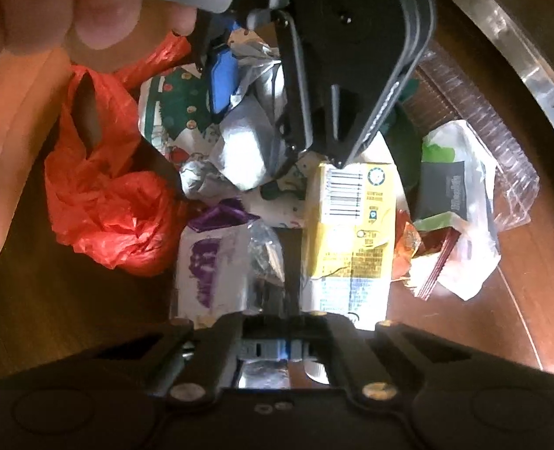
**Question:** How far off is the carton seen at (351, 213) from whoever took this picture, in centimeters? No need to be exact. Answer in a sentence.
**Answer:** The carton seen at (351, 213) appears at a camera distance of 17 cm.

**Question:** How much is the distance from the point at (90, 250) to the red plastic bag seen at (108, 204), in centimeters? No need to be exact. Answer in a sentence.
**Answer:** The 3D distance between the point at (90, 250) and the red plastic bag seen at (108, 204) comes to 3 cm.

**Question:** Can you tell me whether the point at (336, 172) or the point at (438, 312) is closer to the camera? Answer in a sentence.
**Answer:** Looking at the point at (336, 172) and the point at (438, 312), the camera sits closer to the point at (336, 172).

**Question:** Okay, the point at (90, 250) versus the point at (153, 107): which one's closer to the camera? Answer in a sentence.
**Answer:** Looking at the point at (90, 250) and the point at (153, 107), the camera sits closer to the point at (90, 250).

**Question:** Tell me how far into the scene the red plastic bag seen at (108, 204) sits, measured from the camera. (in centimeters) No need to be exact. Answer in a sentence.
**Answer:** The camera sees the red plastic bag seen at (108, 204) at a depth of 17 cm.

